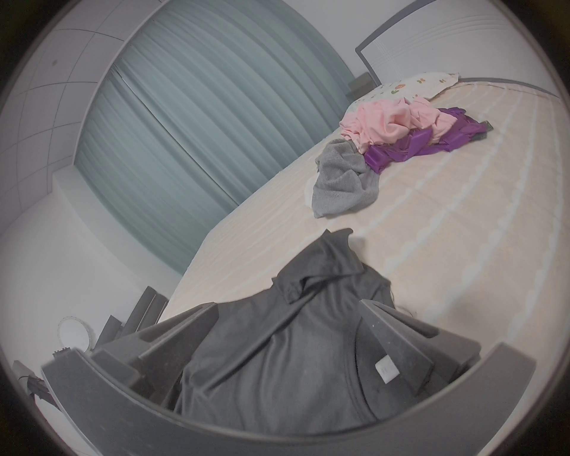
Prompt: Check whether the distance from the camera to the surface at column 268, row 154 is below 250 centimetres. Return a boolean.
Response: True

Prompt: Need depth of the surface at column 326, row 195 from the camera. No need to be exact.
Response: ~31 centimetres

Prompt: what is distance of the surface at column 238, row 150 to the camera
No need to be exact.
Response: ~131 centimetres

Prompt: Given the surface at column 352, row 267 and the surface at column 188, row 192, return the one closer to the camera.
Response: The surface at column 352, row 267

